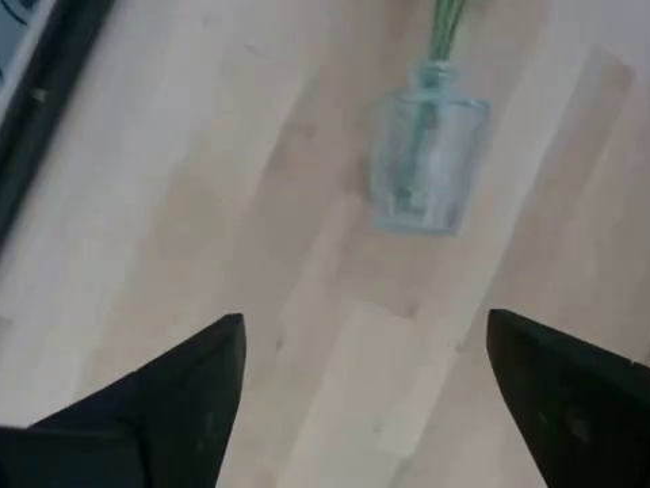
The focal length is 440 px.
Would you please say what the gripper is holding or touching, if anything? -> Nothing
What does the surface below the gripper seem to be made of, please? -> Light-coloured wood
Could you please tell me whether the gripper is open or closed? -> The gripper is open.
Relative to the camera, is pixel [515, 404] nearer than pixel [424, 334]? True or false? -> true
